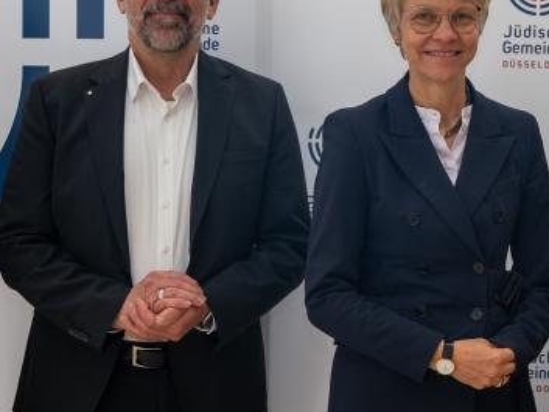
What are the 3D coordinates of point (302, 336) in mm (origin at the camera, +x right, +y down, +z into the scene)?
(92, 418, 3287)

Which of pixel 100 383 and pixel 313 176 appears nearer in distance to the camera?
pixel 100 383

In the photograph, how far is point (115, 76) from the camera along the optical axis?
2831 millimetres

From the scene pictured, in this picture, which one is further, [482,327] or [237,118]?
[237,118]

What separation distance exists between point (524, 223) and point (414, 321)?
1.24ft

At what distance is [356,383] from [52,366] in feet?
2.79

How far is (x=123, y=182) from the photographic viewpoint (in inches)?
108

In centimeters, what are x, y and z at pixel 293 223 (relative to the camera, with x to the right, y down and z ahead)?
(5, 5, 278)

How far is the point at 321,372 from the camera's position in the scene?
10.8ft

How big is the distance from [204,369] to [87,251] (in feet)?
1.42

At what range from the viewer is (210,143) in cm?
276

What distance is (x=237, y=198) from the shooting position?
275 centimetres

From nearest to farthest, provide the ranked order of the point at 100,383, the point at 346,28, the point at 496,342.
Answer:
1. the point at 496,342
2. the point at 100,383
3. the point at 346,28

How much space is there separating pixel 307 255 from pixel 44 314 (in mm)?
692

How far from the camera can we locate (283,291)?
106 inches

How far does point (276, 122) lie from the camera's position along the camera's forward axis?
9.39 ft

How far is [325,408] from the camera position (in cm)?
328

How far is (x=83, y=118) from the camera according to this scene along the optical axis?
9.12 ft

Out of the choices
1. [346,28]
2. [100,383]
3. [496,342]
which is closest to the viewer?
[496,342]

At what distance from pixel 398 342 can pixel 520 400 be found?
0.36m

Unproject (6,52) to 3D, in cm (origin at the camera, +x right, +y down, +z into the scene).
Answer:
(-85, -49, 341)

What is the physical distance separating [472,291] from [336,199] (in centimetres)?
38

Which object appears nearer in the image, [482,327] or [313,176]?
[482,327]
